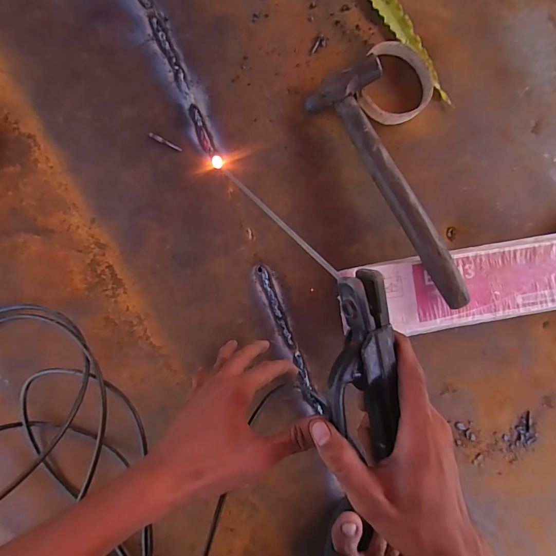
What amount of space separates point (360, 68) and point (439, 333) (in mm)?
318

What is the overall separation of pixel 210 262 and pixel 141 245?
7.7 cm

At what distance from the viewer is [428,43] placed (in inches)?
17.51

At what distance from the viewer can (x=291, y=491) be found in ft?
1.42

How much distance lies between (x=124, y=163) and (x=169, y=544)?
0.43m

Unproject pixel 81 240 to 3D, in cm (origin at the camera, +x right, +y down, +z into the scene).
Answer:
(-21.2, -4.1, 39.7)

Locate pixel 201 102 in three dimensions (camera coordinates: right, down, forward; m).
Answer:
(-0.085, -0.197, 0.411)

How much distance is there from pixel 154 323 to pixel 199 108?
0.24 m

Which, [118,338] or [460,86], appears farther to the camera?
[460,86]

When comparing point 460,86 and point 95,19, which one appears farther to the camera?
point 460,86

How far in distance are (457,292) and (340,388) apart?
202mm

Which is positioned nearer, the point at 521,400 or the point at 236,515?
the point at 236,515

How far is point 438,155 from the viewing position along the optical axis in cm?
44.8

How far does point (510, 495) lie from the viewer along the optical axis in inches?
18.57

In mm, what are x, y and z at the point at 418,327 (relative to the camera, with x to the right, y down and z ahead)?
(155, 54, 406)

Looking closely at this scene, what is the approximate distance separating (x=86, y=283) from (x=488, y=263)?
448mm

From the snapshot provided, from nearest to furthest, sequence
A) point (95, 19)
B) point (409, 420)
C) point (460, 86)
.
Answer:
point (409, 420)
point (95, 19)
point (460, 86)

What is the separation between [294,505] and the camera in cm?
43.3

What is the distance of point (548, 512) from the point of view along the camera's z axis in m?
0.48

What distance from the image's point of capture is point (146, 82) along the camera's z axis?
0.40 m

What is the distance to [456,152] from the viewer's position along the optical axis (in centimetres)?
44.8

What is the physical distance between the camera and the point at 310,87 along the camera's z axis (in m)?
0.43

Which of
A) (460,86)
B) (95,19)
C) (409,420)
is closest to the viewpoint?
(409,420)
